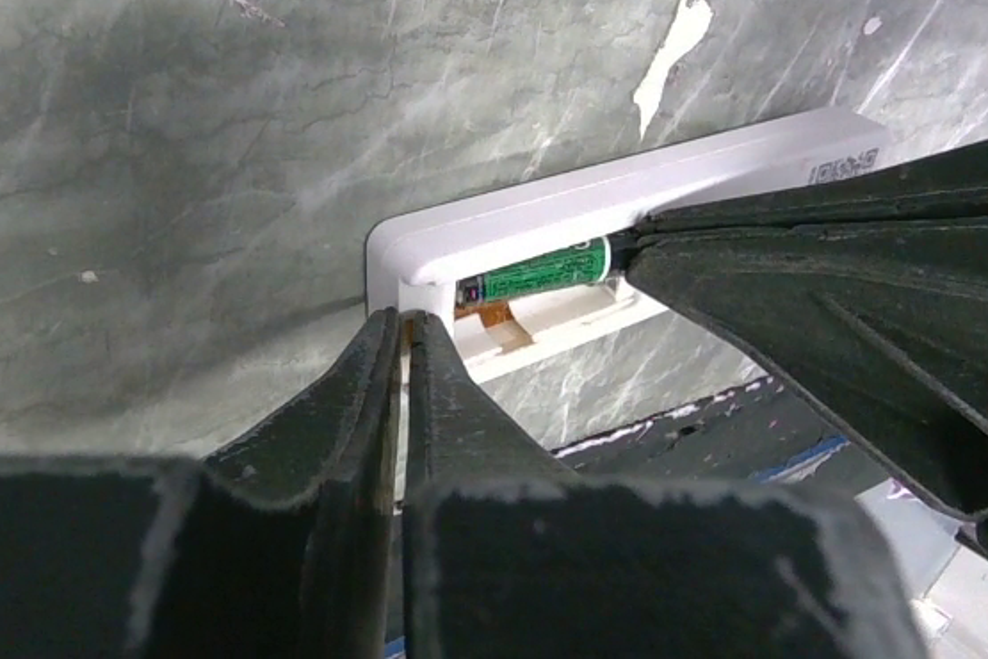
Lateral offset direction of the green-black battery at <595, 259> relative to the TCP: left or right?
right
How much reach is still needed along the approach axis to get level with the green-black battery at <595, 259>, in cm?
approximately 1.8 cm
